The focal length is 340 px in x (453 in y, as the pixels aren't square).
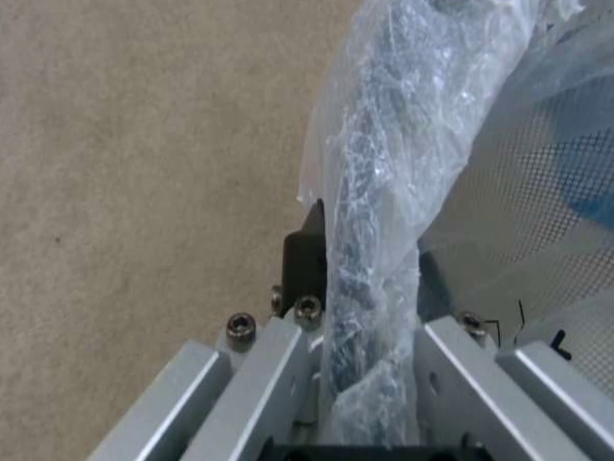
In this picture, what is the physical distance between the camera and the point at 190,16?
52.2 cm

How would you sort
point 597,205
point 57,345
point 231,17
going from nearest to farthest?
point 597,205, point 57,345, point 231,17

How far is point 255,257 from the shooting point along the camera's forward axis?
41.8 cm

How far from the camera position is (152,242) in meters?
0.408

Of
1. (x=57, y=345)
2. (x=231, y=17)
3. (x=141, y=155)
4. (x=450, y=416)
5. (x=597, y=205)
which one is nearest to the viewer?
(x=450, y=416)

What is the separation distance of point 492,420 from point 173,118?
18.78 inches

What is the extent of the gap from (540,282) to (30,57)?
65.4cm

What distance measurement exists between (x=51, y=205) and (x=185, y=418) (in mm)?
456

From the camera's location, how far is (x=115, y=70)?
0.480 m

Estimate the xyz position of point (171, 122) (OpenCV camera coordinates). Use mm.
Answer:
(-188, -112, 460)

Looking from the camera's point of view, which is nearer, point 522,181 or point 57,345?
point 522,181

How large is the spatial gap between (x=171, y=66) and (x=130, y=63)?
0.195ft

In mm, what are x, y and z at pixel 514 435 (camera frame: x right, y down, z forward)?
(38, 28, 62)

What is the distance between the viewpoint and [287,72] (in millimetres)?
504

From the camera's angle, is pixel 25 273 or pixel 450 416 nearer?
pixel 450 416

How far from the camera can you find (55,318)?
0.375 metres

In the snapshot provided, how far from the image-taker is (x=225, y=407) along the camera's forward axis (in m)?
0.070

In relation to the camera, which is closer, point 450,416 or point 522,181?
point 450,416

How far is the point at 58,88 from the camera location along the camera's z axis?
0.465 meters

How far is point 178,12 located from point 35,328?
15.32 inches

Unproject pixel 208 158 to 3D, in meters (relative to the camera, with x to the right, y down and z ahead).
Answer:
(-0.133, -0.073, 0.450)

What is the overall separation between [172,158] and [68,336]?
20.0 cm

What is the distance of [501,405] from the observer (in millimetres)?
67
